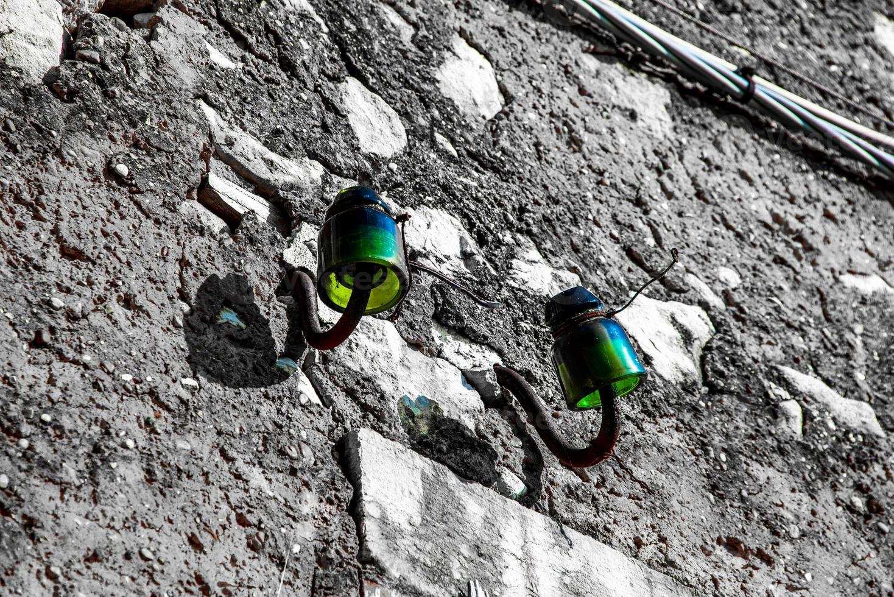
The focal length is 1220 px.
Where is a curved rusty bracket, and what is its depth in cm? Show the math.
Location: (552, 434)
Edges: (494, 369), (613, 453)
Span in the image = √((613 − 494)² + (453 − 369)²) = 146 px
Actual span ≈ 11.7 cm
Distance = focal length × actual span / span in the image = 1220 × 11.7 / 146 = 97.8 cm
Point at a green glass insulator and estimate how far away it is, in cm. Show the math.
Location: (360, 252)
Edges: (354, 187), (366, 314)
Span in the image = √((366 − 354)² + (314 − 187)²) = 128 px
Actual span ≈ 9.2 cm
Distance = focal length × actual span / span in the image = 1220 × 9.2 / 128 = 87.7 cm
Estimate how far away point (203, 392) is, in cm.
85.1
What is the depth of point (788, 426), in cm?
115.6
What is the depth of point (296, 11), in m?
1.081
